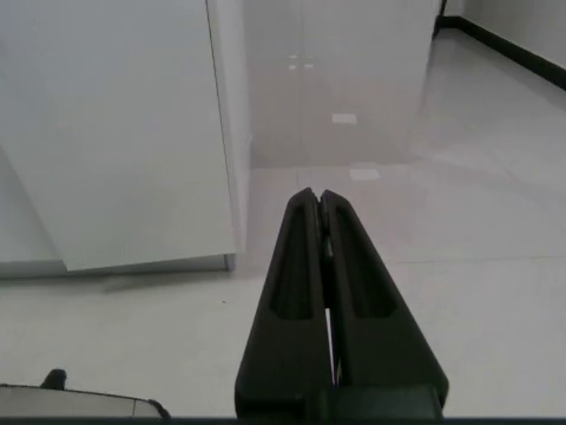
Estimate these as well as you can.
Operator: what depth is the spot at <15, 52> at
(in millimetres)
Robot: 634 millimetres.
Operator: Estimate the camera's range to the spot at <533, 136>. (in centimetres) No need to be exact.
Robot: Roughly 160 centimetres from the viewpoint.
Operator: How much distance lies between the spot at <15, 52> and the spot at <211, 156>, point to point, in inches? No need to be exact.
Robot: Approximately 14 inches.
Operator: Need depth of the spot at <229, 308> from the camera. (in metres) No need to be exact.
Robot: It's 0.92 metres away.
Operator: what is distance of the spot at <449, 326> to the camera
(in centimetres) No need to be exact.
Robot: Approximately 88 centimetres.
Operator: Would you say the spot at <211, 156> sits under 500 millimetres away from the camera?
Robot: no
